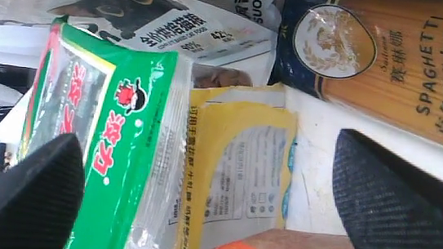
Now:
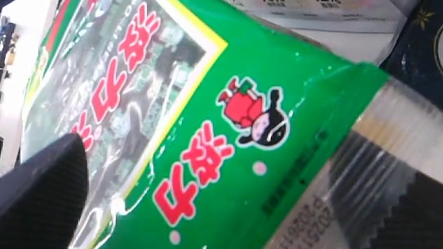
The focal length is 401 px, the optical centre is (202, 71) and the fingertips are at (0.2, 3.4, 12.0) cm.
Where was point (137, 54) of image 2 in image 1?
[77, 95]
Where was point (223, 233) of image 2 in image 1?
[128, 166]
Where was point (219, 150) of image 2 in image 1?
[118, 122]
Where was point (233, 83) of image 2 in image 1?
[120, 85]
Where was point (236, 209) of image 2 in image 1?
[132, 150]
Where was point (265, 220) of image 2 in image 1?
[148, 150]
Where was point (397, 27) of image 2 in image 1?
[275, 41]
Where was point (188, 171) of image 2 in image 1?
[106, 142]
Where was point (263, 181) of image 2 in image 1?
[141, 129]
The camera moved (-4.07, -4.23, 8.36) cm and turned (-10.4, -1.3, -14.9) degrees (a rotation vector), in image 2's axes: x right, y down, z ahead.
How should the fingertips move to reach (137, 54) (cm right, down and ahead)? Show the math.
Match in image 1: (77, 95)
Lens distortion: small
Corrected for the turn = (77, 95) rotated by (10.4, 1.3, 14.9) degrees = (93, -9)
Shift in y = -9 − 54 = -63 px
Pixels from centre = -9 − 71 = -80 px
Depth = (focal length × move down − pixels from centre × move ahead) / shift = (401 × (-4.23) − (-80) × 8.36) / (-63) = (-1696.23 − (-668.8)) / (-63) = -1027.43 / (-63) = 16.3 cm
Right of the camera = (x − centre x) × depth / focal length = (137 − 202) × 16.3 / 401 = -2.6 cm
Down from the camera = (y − centre y) × depth / focal length = (54 − 71) × 16.3 / 401 = -0.7 cm
From the fingertips = (right, down, depth) − fingertips = (-2.6, -0.7, 16.3) − (0.2, 3.4, 12.0) = (-2.8, -4.1, 4.3) cm
Would the fingertips close on that exact spot? no
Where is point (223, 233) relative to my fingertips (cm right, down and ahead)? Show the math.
Match in image 1: (128, 166)
Lens distortion: small
Corrected for the turn = (128, 166) rotated by (10.4, 1.3, 14.9) degrees = (127, 72)
Shift in y = 72 − 233 = -161 px
Pixels from centre = 72 − 71 = 1 px
Depth = (focal length × move down − pixels from centre × move ahead) / shift = (401 × (-4.23) − 1 × 8.36) / (-161) = (-1696.23 − 8.36) / (-161) = -1704.59 / (-161) = 10.6 cm
Right of the camera = (x − centre x) × depth / focal length = (223 − 202) × 10.6 / 401 = 0.6 cm
Down from the camera = (y − centre y) × depth / focal length = (233 − 71) × 10.6 / 401 = 4.3 cm
From the fingertips = (right, down, depth) − fingertips = (0.6, 4.3, 10.6) − (0.2, 3.4, 12.0) = (0.4, 0.9, -1.4) cm
Would the fingertips close on that exact spot? yes
